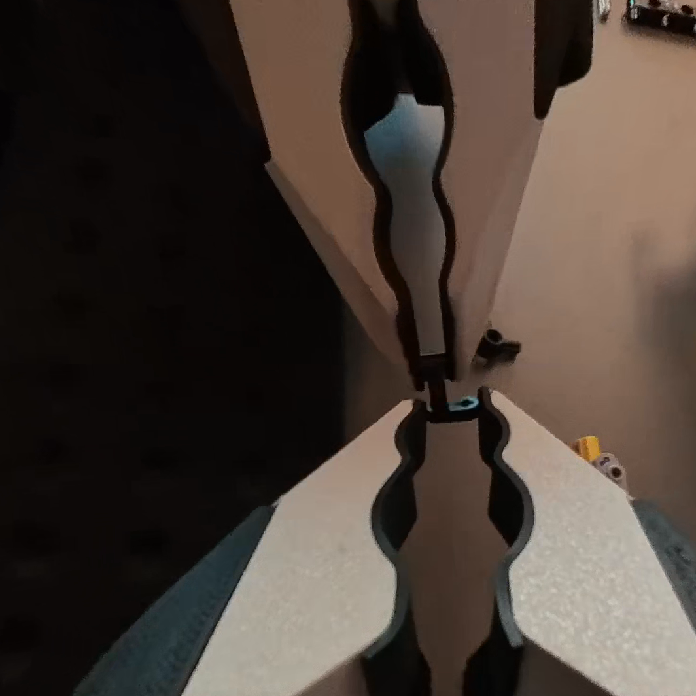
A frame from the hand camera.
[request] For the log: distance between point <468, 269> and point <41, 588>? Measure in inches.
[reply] 5.0 inches
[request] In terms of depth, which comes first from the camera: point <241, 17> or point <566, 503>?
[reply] point <566, 503>
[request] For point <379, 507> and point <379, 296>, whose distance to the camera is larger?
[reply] point <379, 296>
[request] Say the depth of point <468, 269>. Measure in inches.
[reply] 5.1 inches
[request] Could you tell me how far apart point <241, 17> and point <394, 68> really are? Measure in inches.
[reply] 1.7 inches
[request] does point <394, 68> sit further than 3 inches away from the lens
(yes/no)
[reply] yes
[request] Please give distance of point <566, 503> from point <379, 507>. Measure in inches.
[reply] 1.3 inches
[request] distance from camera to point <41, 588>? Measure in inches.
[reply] 5.2 inches
